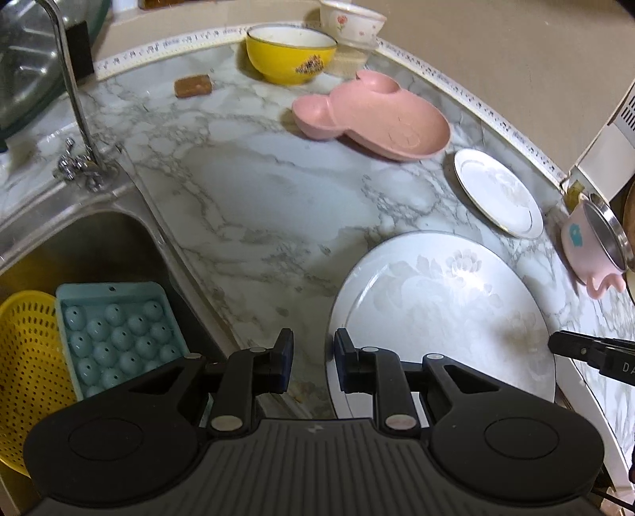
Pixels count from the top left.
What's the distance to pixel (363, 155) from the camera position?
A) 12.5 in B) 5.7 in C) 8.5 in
A
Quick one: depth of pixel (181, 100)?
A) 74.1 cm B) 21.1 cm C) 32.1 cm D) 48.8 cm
C
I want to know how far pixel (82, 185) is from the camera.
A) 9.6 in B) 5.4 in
A
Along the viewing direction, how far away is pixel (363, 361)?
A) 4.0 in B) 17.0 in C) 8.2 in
A
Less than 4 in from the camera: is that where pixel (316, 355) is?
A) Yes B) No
B
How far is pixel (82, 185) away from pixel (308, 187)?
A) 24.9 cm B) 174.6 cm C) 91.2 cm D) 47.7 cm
A
